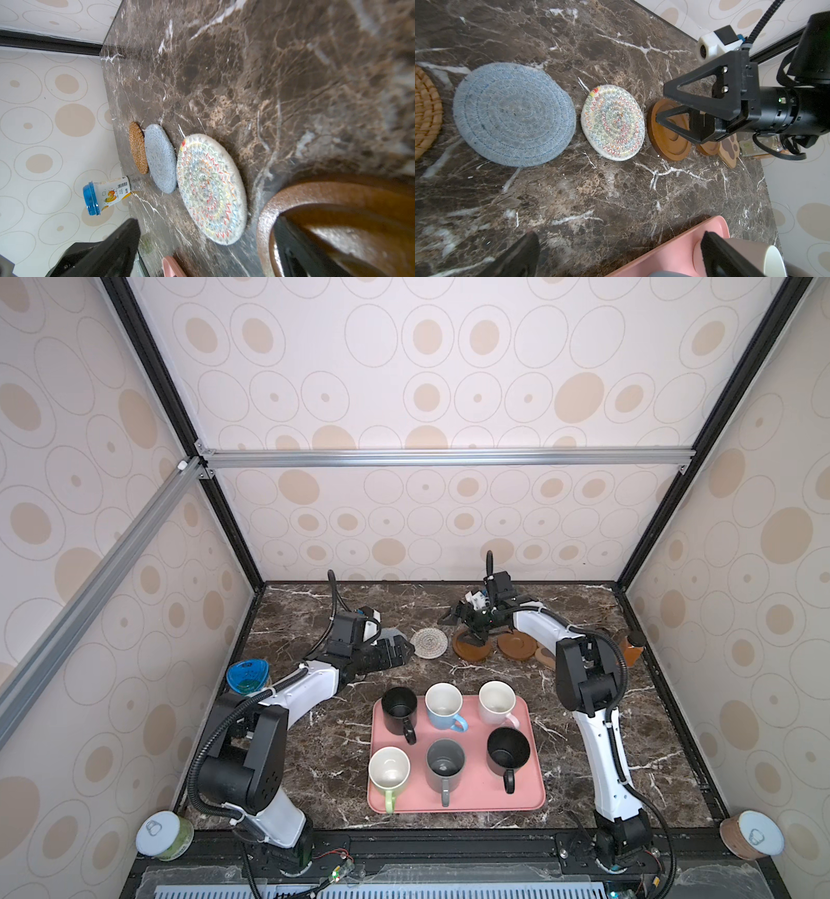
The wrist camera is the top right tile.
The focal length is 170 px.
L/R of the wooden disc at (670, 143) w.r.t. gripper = right
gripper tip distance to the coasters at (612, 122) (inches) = 6
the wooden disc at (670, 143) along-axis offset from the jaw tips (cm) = 20
